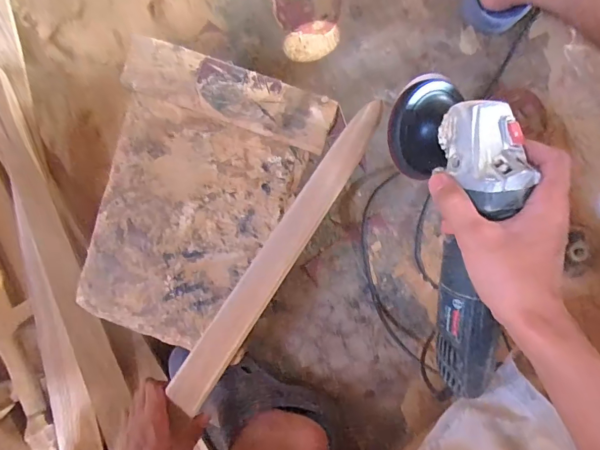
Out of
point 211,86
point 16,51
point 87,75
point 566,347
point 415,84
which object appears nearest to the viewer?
point 566,347

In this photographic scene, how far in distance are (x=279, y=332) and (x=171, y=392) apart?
8.01 inches

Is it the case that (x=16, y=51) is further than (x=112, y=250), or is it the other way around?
(x=16, y=51)

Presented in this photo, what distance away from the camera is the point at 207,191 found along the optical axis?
44.7 cm

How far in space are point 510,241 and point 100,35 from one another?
0.613m

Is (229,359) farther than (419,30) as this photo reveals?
No

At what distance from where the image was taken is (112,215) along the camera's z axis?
1.486 feet

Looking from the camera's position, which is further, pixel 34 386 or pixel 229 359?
pixel 34 386

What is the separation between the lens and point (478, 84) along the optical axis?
585 millimetres

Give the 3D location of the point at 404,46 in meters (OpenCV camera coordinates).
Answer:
(0.156, -0.265, 0.582)

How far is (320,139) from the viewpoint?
1.399 ft

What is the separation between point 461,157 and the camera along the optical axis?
1.017 feet

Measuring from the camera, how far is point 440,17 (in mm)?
578

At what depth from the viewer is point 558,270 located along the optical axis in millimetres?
293

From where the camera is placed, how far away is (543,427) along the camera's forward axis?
338mm

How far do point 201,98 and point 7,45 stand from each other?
0.303 m

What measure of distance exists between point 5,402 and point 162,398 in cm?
32.4

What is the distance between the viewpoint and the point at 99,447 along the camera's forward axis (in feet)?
1.938

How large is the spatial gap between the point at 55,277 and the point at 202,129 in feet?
0.995

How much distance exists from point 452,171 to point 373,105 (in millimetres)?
104

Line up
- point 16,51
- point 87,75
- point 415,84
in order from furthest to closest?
point 87,75
point 16,51
point 415,84

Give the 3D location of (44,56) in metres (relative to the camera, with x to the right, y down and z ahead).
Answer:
(-0.380, -0.250, 0.582)

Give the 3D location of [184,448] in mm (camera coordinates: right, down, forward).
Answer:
(-131, 255, 446)
